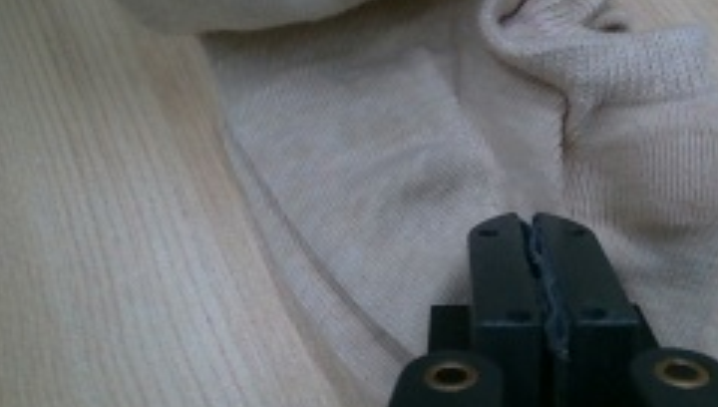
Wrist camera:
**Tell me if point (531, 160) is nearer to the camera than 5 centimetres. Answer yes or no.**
No.

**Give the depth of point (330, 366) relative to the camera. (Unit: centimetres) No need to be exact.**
11 centimetres.

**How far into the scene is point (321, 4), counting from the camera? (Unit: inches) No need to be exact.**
5 inches.

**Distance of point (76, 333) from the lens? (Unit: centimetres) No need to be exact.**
13 centimetres.

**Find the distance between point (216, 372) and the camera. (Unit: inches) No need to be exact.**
5 inches.

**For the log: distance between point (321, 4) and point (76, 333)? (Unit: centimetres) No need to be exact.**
8 centimetres.

